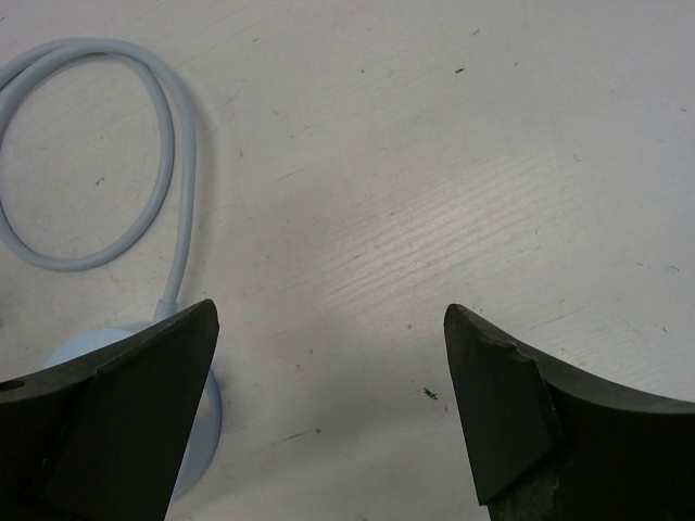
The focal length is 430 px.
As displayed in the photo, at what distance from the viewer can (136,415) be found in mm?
94

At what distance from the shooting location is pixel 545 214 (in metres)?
0.204

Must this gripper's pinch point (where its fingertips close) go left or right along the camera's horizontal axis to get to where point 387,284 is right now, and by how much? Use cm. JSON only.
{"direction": "right", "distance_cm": 2.6}

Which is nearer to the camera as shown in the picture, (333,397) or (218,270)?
(333,397)

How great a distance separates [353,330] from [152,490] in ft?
0.427

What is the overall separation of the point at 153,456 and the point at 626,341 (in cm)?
19.7

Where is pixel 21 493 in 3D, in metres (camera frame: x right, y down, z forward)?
(-0.050, 0.035, 0.065)

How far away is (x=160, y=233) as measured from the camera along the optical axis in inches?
9.89

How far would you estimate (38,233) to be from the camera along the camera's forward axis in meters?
0.271

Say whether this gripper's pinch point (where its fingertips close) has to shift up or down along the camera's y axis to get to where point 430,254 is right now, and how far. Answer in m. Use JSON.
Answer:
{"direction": "up", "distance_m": 0.023}

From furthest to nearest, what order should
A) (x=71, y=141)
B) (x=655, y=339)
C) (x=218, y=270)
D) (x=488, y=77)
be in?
(x=71, y=141) → (x=218, y=270) → (x=488, y=77) → (x=655, y=339)

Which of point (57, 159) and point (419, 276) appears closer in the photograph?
point (419, 276)

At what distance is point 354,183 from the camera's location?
0.227m

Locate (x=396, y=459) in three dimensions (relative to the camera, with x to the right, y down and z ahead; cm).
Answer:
(2.4, 9.6, 21.1)

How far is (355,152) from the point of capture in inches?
8.99

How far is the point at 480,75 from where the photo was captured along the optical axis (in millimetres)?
217

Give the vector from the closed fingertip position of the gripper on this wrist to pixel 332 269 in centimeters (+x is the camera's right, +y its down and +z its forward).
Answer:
(-0.2, -1.5, 7.6)

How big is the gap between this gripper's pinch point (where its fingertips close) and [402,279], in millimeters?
77

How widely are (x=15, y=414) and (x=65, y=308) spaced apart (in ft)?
0.783

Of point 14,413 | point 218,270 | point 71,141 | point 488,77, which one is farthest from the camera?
point 71,141

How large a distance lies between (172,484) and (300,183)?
160 millimetres

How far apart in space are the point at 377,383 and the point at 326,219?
9.0cm

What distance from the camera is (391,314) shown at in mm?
217

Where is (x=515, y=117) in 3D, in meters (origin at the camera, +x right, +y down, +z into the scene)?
(0.084, -0.075, 0.211)

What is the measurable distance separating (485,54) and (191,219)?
18.4 cm

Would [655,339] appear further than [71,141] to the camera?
No

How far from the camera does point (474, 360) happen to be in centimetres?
11.7
